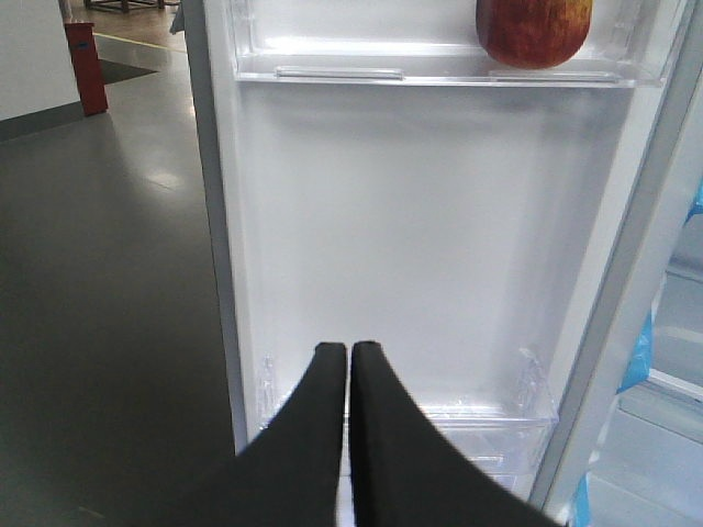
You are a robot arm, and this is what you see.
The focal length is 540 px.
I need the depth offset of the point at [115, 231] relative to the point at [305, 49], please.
193.0 centimetres
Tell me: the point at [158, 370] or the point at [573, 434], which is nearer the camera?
The point at [573, 434]
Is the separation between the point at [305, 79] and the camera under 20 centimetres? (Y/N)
N
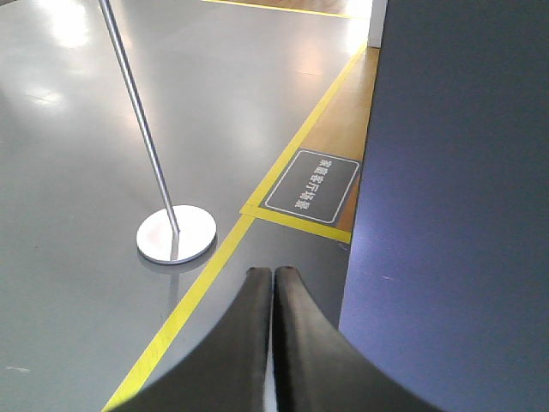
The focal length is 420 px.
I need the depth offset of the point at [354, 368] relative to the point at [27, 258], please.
-138.7 centimetres
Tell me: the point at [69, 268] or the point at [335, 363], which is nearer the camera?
The point at [335, 363]
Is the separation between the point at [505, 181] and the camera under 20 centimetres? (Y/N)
N
